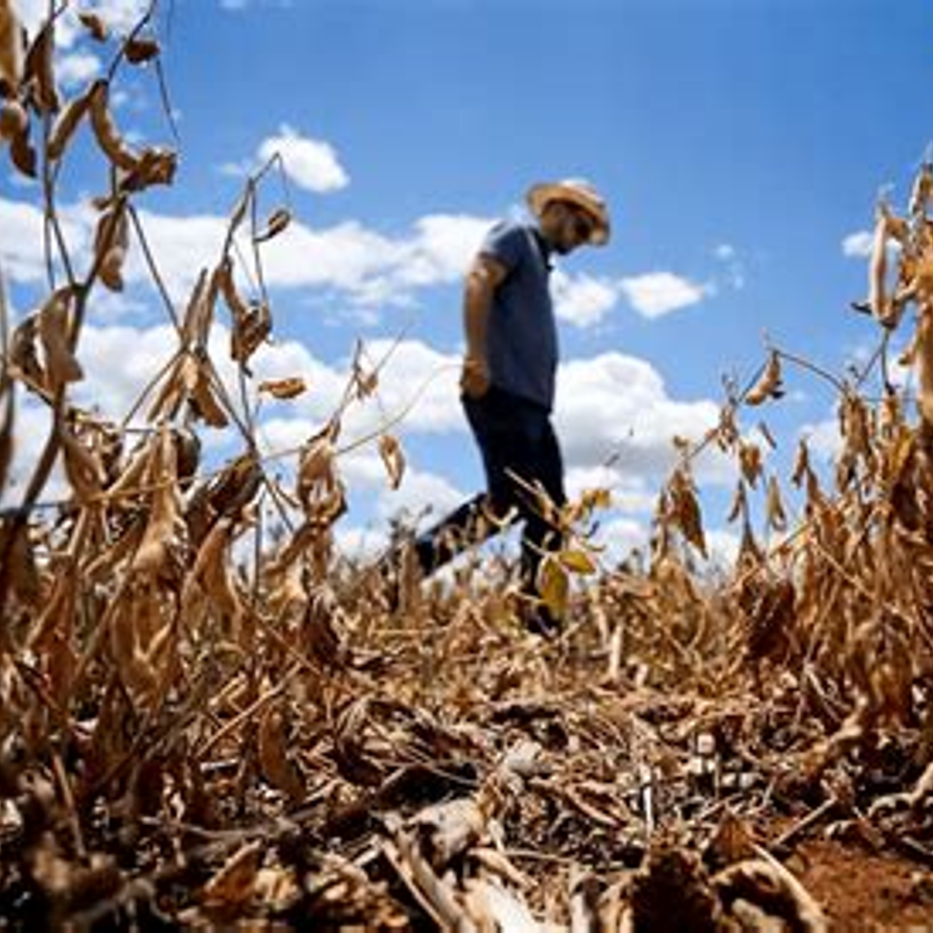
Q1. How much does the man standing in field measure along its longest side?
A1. Maybe 1.71 metres.

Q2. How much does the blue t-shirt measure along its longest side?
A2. Maybe 0.70 metres.

